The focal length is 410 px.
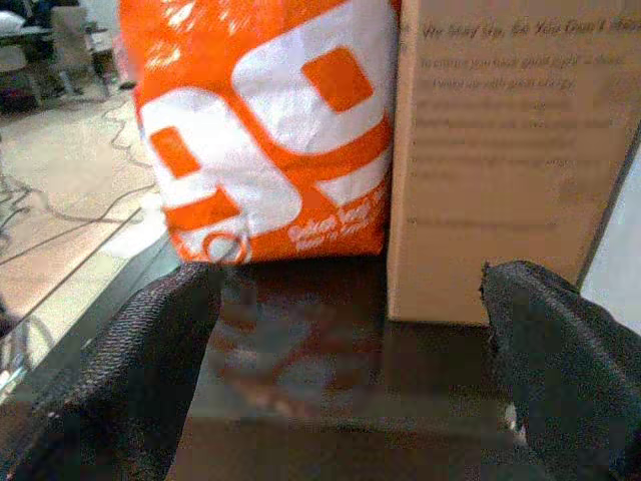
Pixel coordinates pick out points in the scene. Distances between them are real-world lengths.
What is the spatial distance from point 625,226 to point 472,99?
15.7cm

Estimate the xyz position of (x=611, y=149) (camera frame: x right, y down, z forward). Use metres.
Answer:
(0.220, -0.064, 0.304)

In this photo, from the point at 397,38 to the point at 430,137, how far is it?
5.98 inches

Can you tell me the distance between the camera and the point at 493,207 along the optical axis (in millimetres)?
338

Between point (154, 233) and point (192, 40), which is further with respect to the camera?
point (154, 233)

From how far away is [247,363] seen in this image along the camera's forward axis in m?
0.391

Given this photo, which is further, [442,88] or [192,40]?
[192,40]

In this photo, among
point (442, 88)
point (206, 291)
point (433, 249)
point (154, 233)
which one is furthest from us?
point (154, 233)

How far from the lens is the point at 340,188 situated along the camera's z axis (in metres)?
0.446

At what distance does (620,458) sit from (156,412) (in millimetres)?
72

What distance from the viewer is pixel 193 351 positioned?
0.084 meters

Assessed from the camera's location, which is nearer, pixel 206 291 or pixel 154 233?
pixel 206 291

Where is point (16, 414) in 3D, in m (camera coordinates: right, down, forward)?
(-0.275, 0.163, 0.369)

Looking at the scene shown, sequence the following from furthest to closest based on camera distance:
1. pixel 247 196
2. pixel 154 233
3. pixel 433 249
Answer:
pixel 154 233, pixel 247 196, pixel 433 249

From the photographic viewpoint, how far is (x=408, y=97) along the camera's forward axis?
31.4cm

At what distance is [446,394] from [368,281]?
0.162 m

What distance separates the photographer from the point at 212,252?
0.497 meters

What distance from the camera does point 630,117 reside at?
29.2cm

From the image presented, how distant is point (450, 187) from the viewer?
1.097ft

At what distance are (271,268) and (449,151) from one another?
0.900 ft

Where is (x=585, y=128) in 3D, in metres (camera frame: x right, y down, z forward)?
(0.197, -0.079, 0.298)

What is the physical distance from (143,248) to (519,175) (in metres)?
0.481

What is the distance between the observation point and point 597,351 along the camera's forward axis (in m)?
0.065
